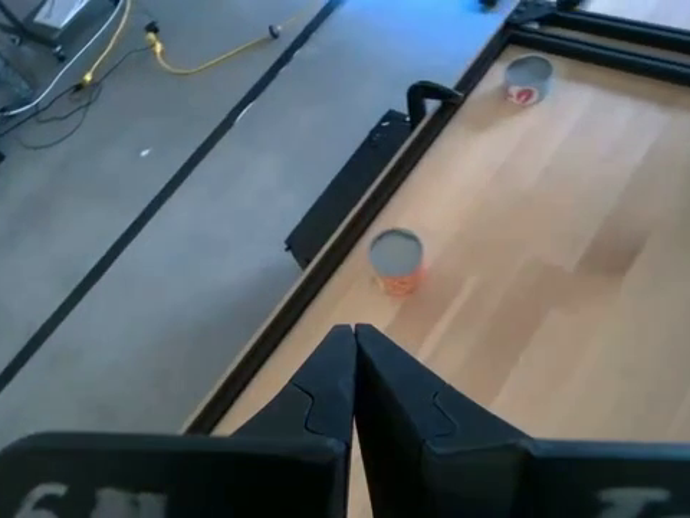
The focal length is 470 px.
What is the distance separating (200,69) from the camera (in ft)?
7.770

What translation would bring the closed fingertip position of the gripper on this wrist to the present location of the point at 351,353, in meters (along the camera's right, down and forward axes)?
(0.000, -0.003, -0.023)

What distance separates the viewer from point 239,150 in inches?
79.88

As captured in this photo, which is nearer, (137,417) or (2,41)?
(137,417)

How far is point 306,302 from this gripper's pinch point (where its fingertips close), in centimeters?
49.4

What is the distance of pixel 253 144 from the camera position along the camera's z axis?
6.660 feet

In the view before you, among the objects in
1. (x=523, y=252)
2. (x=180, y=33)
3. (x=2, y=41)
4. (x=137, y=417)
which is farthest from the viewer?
(x=2, y=41)

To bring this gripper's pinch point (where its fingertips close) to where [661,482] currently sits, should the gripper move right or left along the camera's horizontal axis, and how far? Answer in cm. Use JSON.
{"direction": "right", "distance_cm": 2.3}

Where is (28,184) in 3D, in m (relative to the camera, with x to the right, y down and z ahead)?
(-1.641, -0.384, 2.267)

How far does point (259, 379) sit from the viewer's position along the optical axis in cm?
56.9

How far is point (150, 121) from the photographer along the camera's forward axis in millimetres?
2271

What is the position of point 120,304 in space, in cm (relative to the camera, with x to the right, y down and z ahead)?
(-89.2, 17.9, 176.8)

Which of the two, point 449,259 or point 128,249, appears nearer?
point 449,259

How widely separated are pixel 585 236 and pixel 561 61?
0.968 ft

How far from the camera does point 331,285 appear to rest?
0.609 metres

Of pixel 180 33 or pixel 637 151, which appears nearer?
pixel 637 151

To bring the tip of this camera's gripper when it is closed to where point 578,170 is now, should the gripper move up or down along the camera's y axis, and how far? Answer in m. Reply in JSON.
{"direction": "up", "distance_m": 0.132}

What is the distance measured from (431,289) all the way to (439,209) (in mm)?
116

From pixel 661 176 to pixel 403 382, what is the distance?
641mm

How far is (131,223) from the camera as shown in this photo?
1964mm

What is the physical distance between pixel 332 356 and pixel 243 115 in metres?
2.206

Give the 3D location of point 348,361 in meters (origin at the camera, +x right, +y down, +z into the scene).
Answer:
(0.000, 0.018, 0.083)

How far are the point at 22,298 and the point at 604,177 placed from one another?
217.9 centimetres

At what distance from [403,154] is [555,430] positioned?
1.280 feet

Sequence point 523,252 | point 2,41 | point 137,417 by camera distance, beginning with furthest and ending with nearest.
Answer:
point 2,41, point 137,417, point 523,252

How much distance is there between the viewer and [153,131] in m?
2.230

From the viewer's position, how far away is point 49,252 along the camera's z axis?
1999 mm
